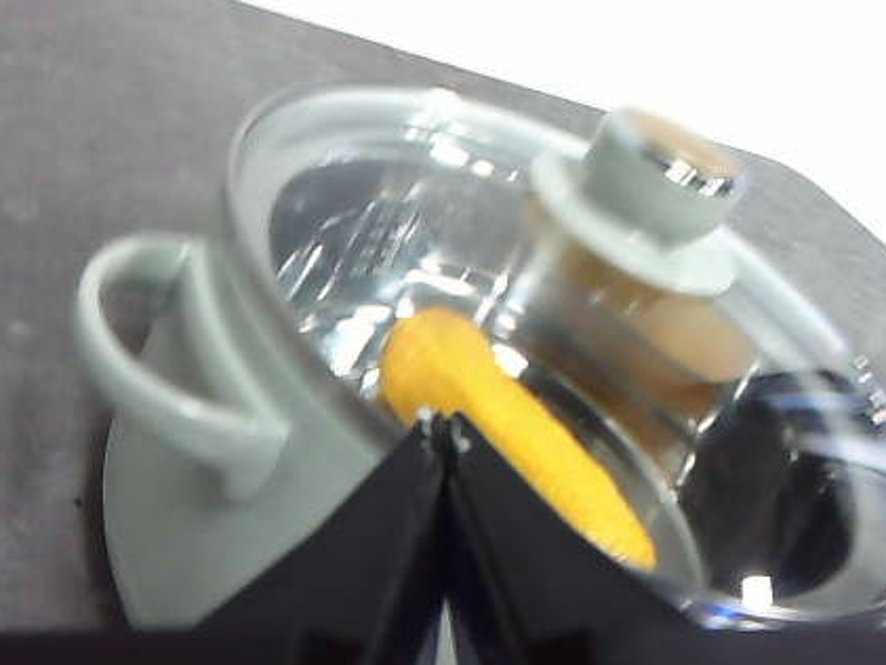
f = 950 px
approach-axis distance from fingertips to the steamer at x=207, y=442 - 2.8 in.
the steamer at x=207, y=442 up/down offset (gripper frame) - Down by 1.7 in.
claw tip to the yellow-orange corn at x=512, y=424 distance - 7.7 in.
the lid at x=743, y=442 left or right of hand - Right.
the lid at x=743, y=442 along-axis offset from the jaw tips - 7.9 in.
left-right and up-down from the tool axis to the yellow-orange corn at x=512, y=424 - Right by 0.9 in; down by 3.8 in.
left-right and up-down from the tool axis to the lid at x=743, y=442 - Right by 4.5 in; down by 4.9 in.
